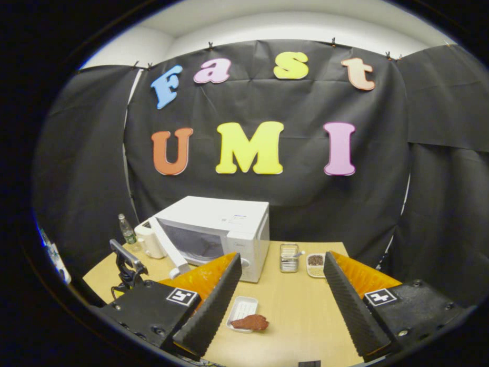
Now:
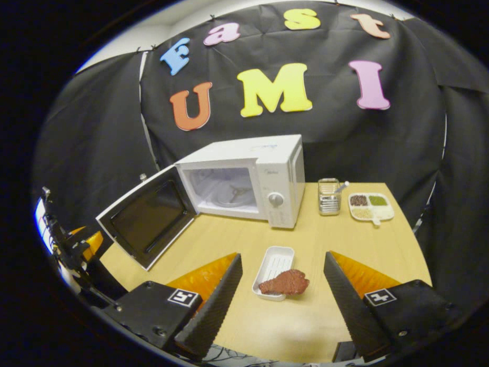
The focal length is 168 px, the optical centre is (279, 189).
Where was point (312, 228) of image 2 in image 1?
[273, 282]
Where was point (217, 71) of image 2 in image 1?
[199, 118]
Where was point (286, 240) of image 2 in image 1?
[251, 290]
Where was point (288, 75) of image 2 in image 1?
[265, 134]
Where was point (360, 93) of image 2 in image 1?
[328, 159]
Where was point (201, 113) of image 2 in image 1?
[179, 160]
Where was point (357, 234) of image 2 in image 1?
[311, 291]
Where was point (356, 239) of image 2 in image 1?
[309, 295]
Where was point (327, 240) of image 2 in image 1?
[285, 293]
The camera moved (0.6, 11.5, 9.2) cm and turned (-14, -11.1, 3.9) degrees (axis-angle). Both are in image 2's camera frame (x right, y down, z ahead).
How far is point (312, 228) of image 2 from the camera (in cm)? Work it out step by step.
Same point in image 1: (273, 282)
Lens distortion: too large to triangulate
Depth by eye ≈ 47.5 cm
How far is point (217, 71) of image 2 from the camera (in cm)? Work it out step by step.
Same point in image 1: (199, 118)
Lens distortion: too large to triangulate
Depth by eye ≈ 64.6 cm
